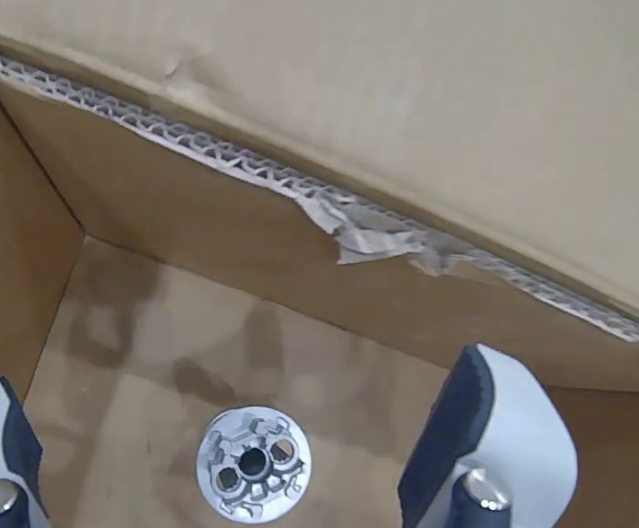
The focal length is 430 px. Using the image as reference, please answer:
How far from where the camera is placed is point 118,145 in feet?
0.42

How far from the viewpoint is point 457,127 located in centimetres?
13.1

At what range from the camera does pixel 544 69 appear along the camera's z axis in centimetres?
13.2

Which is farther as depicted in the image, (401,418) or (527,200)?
(401,418)

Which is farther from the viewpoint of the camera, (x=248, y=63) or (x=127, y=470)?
(x=127, y=470)

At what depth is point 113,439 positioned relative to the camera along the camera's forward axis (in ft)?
0.74

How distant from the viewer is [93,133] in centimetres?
12.5

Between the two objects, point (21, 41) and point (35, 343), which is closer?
point (21, 41)

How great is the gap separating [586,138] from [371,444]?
210 millimetres

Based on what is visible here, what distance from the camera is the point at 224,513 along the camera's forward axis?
22.8 cm

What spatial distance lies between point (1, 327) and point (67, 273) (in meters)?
0.07

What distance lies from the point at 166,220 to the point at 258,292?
0.09 m

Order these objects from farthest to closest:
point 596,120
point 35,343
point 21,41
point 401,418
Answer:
1. point 401,418
2. point 35,343
3. point 596,120
4. point 21,41

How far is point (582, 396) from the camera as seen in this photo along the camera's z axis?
0.25 metres

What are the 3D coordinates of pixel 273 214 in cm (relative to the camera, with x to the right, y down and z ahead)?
(-1.6, -1.5, 14.8)

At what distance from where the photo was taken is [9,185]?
0.14 meters

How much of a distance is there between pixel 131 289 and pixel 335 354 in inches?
5.26

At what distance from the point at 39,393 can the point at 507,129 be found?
253 mm

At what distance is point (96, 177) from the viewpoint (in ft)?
0.52

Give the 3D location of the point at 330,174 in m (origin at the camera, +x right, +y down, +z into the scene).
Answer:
(0.002, -0.024, 0.128)

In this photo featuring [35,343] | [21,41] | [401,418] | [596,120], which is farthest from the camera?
[401,418]

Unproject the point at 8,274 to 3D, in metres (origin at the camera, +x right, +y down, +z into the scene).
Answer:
(-0.126, 0.004, 0.158)

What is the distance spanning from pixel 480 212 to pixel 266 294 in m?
0.15
